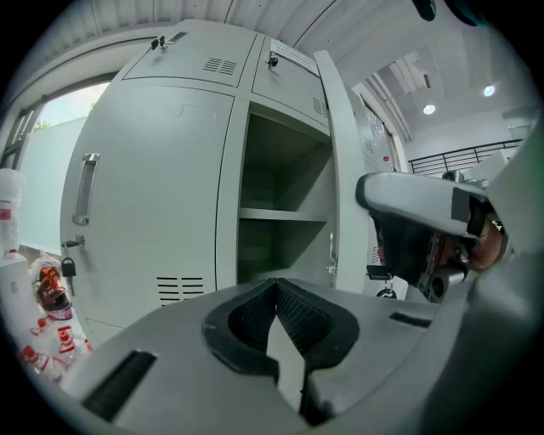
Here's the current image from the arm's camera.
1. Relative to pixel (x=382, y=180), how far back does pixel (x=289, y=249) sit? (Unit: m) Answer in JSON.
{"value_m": 0.452}
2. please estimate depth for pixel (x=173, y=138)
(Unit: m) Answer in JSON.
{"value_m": 0.144}
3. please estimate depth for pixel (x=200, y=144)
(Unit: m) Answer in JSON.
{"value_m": 0.163}
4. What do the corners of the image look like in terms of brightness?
Dark, almost black
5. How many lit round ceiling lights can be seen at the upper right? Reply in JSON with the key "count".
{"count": 2}
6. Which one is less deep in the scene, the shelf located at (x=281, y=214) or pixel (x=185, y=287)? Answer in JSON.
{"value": "pixel (x=185, y=287)"}
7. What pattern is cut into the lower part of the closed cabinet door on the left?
It has a group of short horizontal vent slots.
